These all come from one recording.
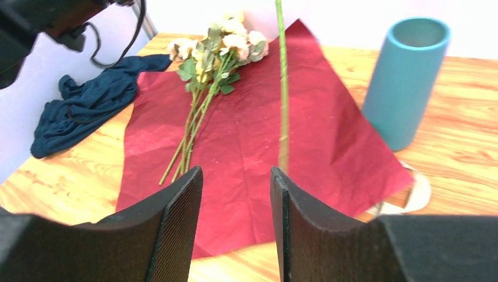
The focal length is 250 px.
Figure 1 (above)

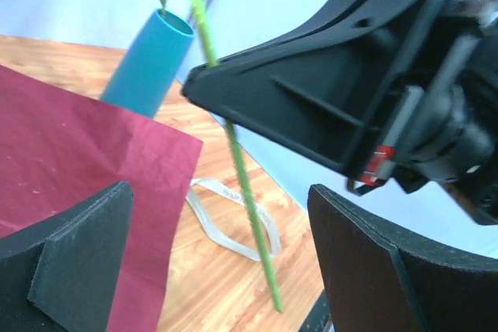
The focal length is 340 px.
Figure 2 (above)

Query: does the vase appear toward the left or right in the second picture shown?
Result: left
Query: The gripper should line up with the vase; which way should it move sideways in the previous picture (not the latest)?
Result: right
